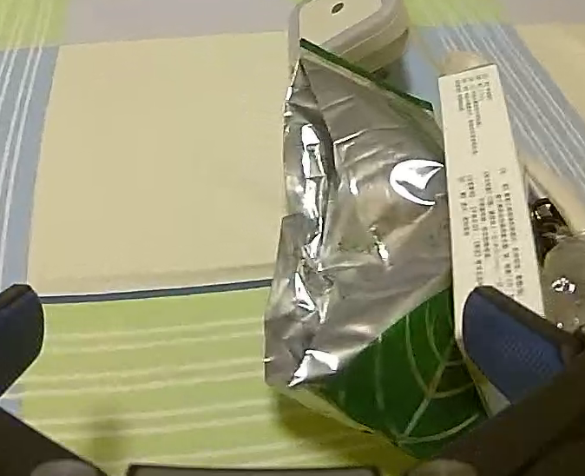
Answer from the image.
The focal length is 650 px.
Query: Camera-to-surface at (141, 170) range? Use centimeters. Leave out the unit.
Result: 28.5
Query: Camera-to-surface at (518, 84) range? Use centimeters. Leave out the unit.
Result: 35.8
Query: Camera-to-surface at (72, 430) range? Use centimeters. Leave out the unit.
Result: 20.3
Query: Camera-to-surface at (195, 366) range? Use centimeters. Leave out the unit.
Result: 22.6
Query: Camera-to-surface at (108, 183) range? Use centimeters. Leave out the unit.
Result: 27.7
Query: Camera-to-surface at (444, 431) range? Use centimeters. Leave out the unit.
Result: 19.3
Query: The surface at (155, 171) is less than 12cm from camera, true?
Result: No.
